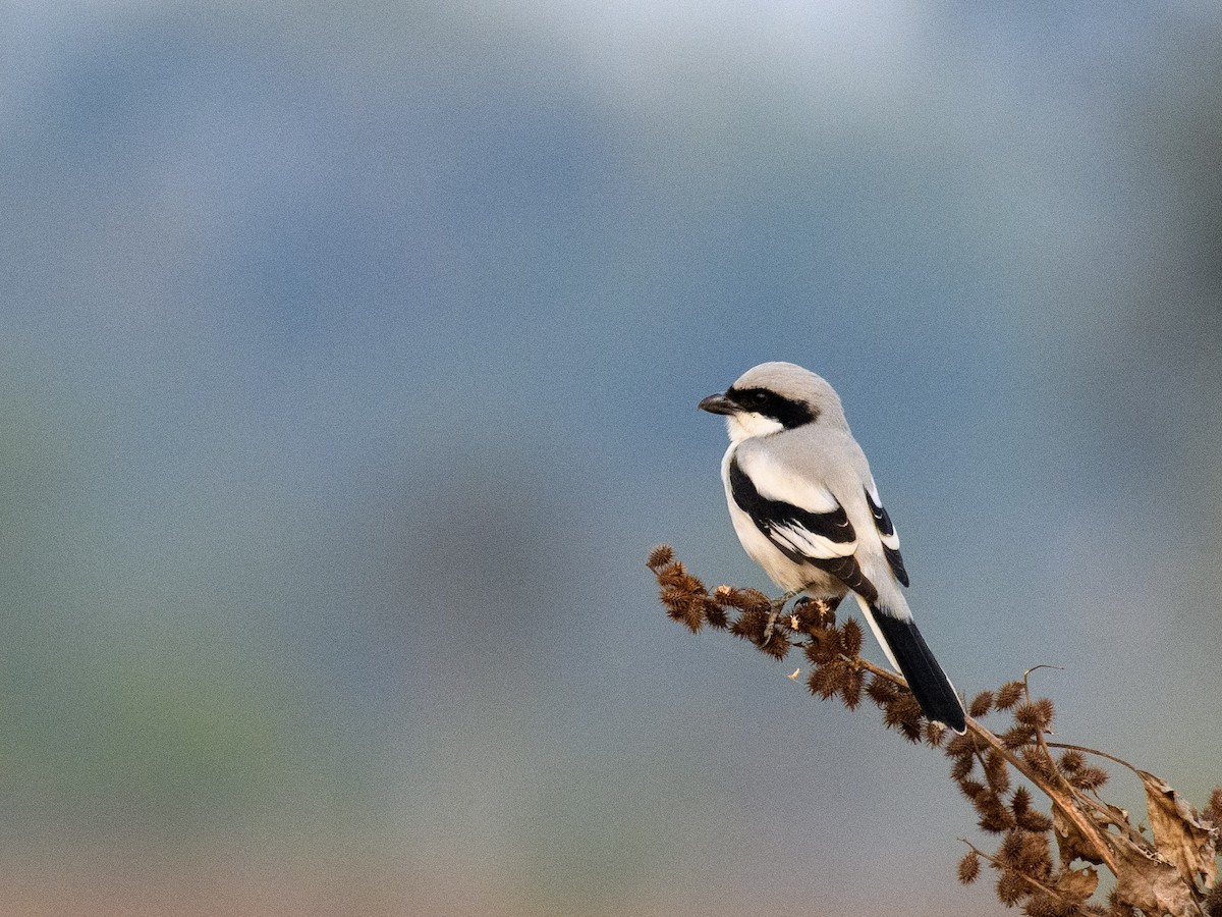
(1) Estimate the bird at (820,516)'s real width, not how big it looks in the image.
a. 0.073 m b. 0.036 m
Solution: a. 0.073 m
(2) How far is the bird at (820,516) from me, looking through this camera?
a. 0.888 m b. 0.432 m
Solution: a. 0.888 m
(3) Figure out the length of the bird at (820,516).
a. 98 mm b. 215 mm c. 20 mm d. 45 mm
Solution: b. 215 mm
